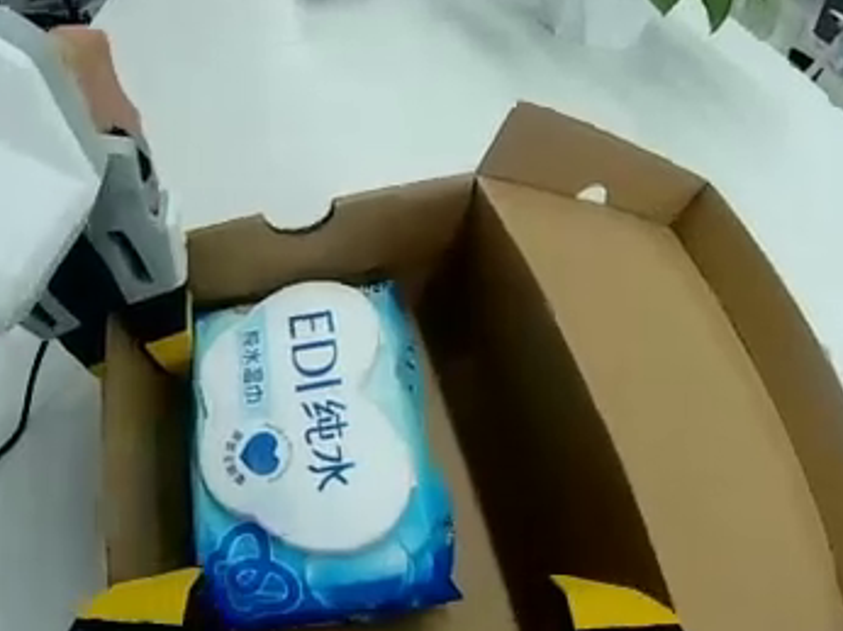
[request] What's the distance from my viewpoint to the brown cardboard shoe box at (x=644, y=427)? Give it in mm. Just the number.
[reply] 149
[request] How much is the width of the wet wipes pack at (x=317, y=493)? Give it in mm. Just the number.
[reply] 83
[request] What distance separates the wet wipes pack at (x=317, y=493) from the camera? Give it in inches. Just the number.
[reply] 6.4
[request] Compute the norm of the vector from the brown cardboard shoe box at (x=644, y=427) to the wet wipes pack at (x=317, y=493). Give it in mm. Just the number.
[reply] 109
